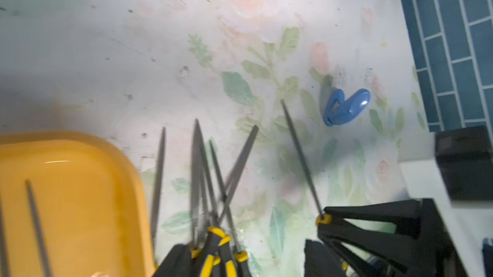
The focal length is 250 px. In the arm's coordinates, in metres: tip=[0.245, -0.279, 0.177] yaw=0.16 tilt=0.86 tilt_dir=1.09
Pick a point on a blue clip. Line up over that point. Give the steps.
Blue clip: at (343, 110)
Where the gripper would land: (142, 191)
Error right in the picture ≈ 0.258 m
Error up in the picture ≈ 0.088 m
Picture right, in the arm's axes = (cos(yaw), sin(yaw)) = (cos(0.16), sin(0.16)) = (0.987, 0.159)
Picture up, in the arm's axes = (-sin(yaw), cos(yaw)) = (-0.159, 0.987)
Move = error right * picture right + error up * picture up = 0.258 * (0.987, 0.159) + 0.088 * (-0.159, 0.987) = (0.241, 0.128) m
Target = tip + move = (0.245, -0.279) + (0.241, 0.128) = (0.486, -0.151) m
Length of the move = sqrt(0.241^2 + 0.128^2) = 0.273 m
Lined up before moving (within 0.02 m)? 0.273 >= 0.02, so no
